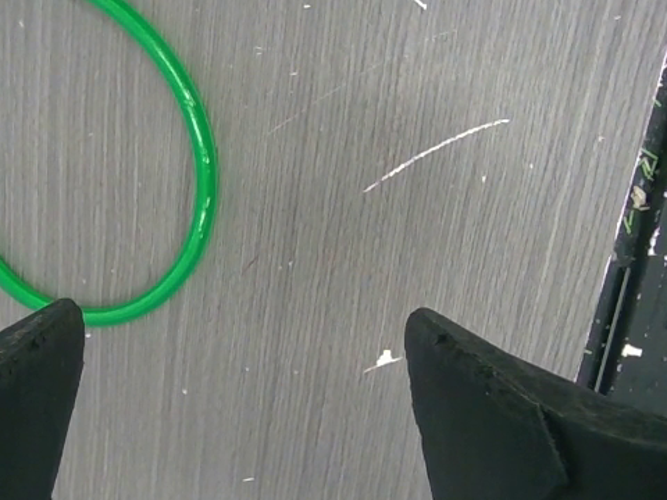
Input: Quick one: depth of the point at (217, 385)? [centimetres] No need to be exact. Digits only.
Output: 37
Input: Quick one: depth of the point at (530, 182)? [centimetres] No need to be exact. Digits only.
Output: 32
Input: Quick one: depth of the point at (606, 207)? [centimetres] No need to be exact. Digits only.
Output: 32
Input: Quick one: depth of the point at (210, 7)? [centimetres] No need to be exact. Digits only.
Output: 32
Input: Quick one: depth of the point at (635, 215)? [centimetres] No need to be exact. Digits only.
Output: 32
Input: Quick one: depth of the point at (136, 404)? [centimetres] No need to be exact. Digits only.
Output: 38
